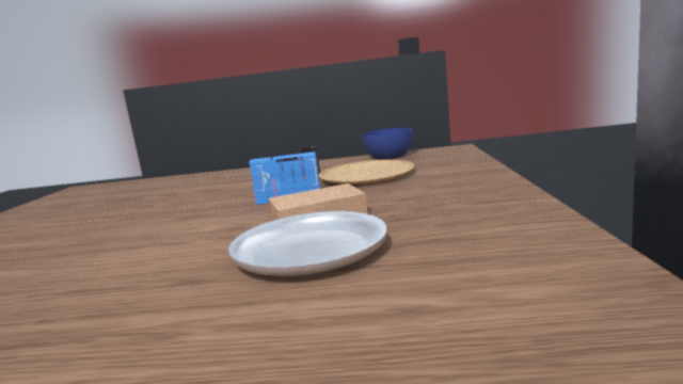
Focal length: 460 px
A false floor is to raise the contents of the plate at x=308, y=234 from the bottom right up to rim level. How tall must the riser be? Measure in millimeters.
Roughly 14 mm

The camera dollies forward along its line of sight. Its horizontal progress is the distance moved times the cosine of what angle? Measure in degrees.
Roughly 14°

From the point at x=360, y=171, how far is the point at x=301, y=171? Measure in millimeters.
Roughly 157 mm

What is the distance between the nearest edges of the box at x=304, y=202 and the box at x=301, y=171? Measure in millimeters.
Roughly 54 mm

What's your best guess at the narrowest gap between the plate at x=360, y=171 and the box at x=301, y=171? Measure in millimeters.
Roughly 33 mm

